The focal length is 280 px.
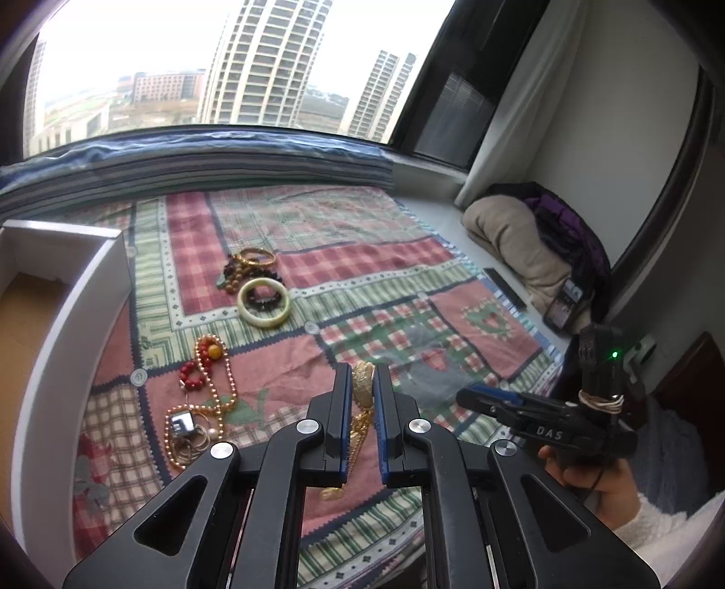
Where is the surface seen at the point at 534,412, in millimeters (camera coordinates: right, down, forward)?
(135, 87, 173)

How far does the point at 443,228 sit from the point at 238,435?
0.841 meters

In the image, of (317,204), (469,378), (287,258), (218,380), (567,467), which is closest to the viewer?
(567,467)

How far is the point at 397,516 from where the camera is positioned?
22.9cm

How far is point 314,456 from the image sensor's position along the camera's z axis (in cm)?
6.8

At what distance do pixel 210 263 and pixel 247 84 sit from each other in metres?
0.554

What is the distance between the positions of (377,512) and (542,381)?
44.2 centimetres

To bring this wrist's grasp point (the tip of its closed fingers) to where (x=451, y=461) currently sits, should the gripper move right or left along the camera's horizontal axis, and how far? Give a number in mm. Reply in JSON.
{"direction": "right", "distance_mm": 23}

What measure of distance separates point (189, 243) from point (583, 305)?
1017 mm

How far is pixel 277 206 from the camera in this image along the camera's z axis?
0.590 metres

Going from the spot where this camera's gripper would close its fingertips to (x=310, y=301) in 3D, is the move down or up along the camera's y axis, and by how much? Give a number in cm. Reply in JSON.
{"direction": "up", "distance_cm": 3.2}

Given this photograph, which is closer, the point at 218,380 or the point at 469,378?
the point at 218,380

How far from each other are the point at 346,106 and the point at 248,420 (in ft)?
3.049

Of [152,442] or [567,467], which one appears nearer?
[567,467]

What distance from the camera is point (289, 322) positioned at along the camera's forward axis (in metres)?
0.386

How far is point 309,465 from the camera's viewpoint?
0.064m

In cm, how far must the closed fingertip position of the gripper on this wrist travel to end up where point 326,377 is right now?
22.4

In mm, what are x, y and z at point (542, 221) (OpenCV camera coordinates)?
(589, -254, 739)

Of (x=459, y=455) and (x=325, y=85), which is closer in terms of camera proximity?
(x=459, y=455)

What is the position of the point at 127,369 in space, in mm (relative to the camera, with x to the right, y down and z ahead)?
(-274, 82, 237)

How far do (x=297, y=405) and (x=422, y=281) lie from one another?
1.229 ft

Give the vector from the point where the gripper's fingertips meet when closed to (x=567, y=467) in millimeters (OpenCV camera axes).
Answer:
(183, 112, 31)

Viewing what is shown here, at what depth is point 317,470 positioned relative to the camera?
6.2 cm

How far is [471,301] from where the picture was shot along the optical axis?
1.925 ft

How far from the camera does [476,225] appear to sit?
0.869 meters

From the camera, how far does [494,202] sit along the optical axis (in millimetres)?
849

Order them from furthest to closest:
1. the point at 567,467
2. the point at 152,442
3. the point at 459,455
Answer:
the point at 152,442, the point at 567,467, the point at 459,455
